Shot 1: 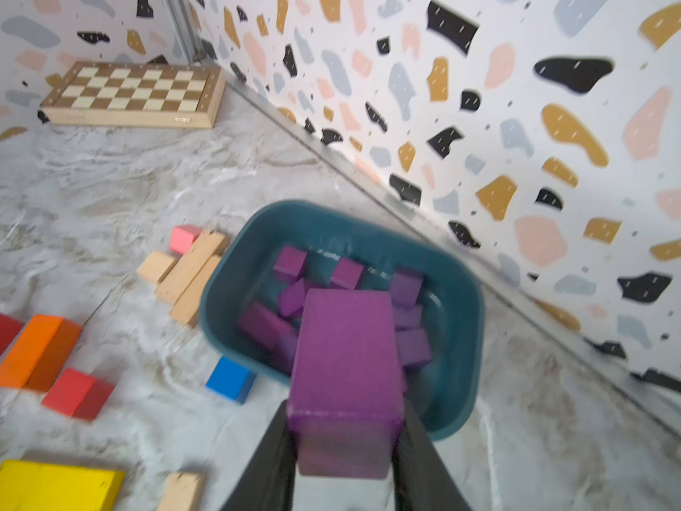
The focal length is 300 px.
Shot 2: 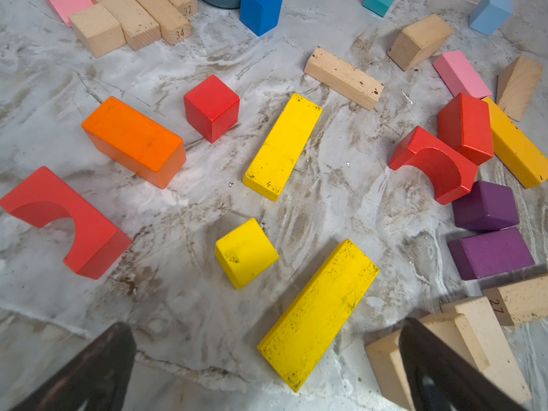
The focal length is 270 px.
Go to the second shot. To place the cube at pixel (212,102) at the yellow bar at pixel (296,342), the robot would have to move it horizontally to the right in the image.
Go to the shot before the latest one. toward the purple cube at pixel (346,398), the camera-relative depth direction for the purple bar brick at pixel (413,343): closer
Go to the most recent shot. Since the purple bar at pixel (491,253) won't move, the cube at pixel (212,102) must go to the right in the image to meet it.
